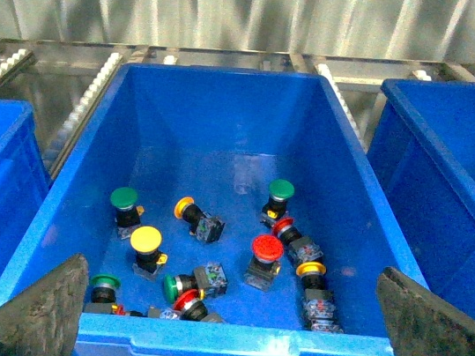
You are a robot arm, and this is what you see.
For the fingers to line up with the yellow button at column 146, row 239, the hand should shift 73 millimeters left.
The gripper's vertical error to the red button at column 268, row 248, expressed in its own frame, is 212 millimeters down.
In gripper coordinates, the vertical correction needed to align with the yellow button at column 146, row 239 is 206 millimeters down.
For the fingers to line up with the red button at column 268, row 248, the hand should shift 80 millimeters right.
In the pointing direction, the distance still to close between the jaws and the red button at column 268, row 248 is 268 millimeters.
